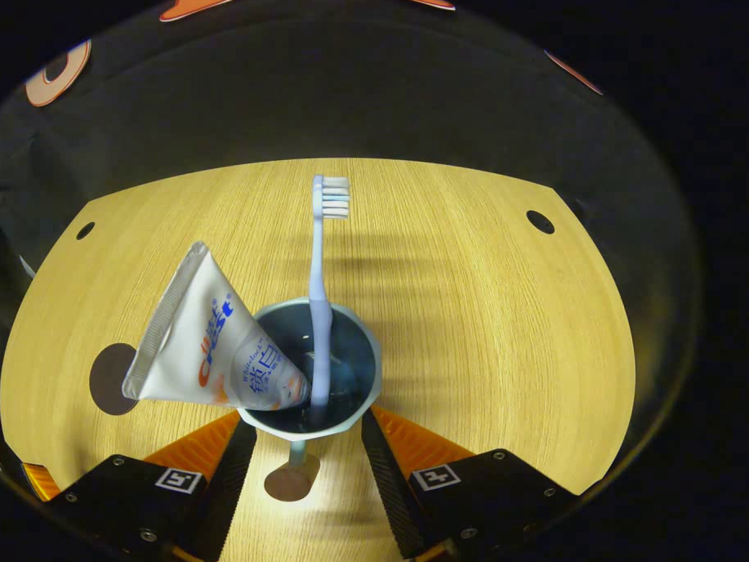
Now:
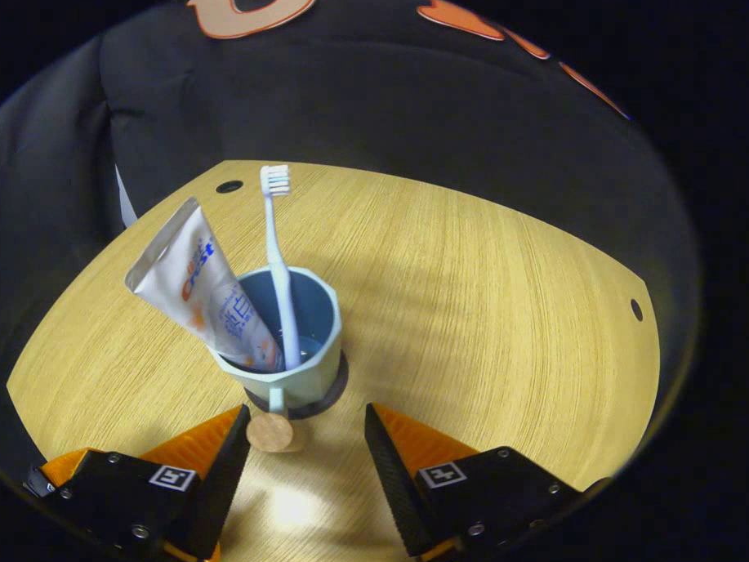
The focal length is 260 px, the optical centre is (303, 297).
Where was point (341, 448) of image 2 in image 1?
hidden
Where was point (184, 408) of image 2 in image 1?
hidden
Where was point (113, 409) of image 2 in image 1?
hidden
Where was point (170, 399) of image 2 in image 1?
hidden
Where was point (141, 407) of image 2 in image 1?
hidden
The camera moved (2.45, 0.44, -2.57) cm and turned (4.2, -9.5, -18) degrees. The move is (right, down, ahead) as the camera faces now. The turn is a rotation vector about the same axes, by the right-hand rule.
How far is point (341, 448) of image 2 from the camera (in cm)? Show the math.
In image 1: hidden, so can't triangulate
Depth ≈ 17.8 cm
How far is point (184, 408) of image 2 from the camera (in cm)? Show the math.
In image 1: hidden, so can't triangulate
Depth ≈ 21.0 cm
